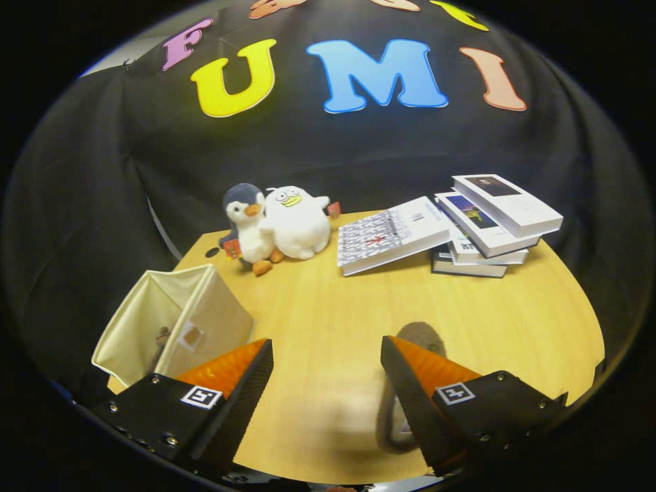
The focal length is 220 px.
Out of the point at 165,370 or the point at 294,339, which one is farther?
the point at 294,339

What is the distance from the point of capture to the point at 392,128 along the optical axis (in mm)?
514

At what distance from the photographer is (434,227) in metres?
0.40

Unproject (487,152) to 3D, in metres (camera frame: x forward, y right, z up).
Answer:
(0.487, 0.474, 0.326)

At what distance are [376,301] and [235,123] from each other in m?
0.69

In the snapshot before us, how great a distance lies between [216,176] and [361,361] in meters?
0.77

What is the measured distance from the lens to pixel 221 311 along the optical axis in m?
0.31

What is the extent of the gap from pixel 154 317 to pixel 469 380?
0.51 metres

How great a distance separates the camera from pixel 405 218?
481mm

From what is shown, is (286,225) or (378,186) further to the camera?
(378,186)

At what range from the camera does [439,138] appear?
50.2cm

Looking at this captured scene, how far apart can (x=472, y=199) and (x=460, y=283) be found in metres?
0.24

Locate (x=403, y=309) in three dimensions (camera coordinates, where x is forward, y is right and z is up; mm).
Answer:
(361, 132, -127)

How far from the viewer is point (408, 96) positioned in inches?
17.26

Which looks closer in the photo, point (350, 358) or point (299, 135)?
point (350, 358)

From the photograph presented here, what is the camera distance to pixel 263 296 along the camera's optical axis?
0.48 m

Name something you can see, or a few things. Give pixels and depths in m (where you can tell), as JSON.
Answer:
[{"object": "tabletop", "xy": [327, 307], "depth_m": 0.408}, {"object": "grey shoe", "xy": [419, 334], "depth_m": 0.253}, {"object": "cream storage box", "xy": [173, 328]}]

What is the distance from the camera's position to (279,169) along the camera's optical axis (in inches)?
25.63
